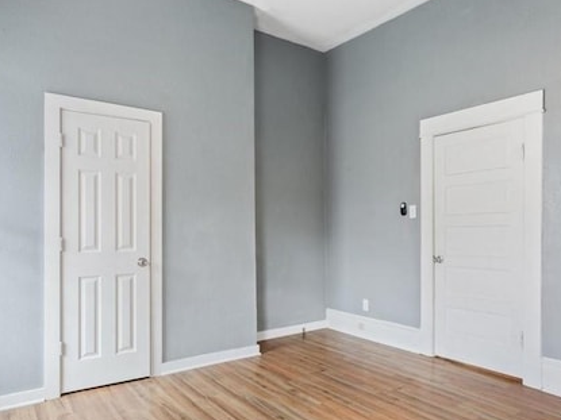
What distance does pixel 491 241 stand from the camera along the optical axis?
11.5 ft

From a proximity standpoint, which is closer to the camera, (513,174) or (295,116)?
(513,174)

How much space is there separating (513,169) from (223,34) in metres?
2.92

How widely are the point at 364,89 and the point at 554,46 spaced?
2.09 m

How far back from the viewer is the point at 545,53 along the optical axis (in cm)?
317

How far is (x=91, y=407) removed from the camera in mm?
3042

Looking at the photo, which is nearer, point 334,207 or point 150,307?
point 150,307

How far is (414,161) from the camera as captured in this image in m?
4.27

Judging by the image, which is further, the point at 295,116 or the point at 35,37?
the point at 295,116

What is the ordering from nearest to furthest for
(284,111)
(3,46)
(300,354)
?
(3,46), (300,354), (284,111)

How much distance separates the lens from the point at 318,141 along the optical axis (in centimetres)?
539

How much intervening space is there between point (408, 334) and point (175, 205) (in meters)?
2.63

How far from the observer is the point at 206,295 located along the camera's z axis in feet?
13.1

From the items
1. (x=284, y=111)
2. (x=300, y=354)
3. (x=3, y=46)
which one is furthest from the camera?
(x=284, y=111)

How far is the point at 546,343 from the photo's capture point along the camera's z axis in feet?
10.0

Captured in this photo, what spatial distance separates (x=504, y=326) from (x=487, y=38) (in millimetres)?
2456

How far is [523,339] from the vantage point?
3198mm

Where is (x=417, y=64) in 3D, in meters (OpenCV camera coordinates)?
(1.38, -1.47, 4.26)

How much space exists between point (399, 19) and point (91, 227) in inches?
142

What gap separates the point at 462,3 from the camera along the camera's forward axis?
381 centimetres

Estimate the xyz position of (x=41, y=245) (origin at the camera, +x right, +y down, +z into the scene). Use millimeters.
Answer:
(-1743, 264, 3236)

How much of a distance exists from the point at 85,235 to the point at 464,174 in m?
3.24

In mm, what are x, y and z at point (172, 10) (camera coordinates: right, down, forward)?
(-944, -1765, 3927)
